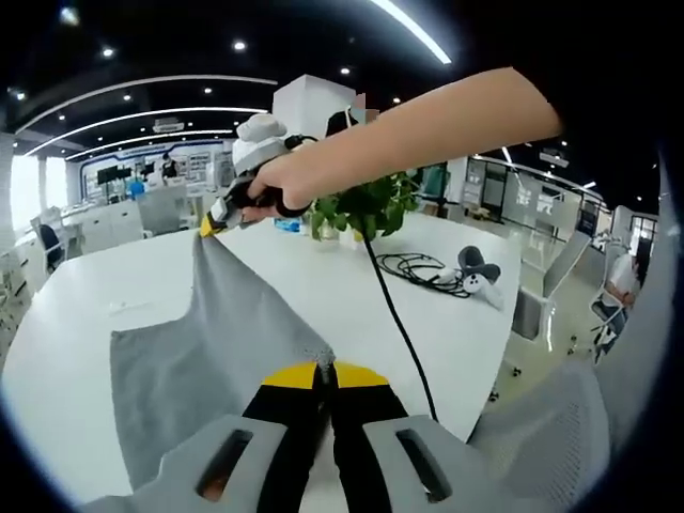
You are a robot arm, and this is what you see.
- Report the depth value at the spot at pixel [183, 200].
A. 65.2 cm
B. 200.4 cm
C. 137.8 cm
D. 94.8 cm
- B. 200.4 cm
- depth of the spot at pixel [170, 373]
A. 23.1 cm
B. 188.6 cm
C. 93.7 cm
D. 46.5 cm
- A. 23.1 cm
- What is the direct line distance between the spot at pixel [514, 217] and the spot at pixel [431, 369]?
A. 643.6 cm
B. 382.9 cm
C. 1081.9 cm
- A. 643.6 cm
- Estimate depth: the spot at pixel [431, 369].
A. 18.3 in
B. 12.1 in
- B. 12.1 in
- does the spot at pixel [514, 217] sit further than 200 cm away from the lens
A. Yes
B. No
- A. Yes
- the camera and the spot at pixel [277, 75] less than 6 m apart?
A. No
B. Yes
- B. Yes
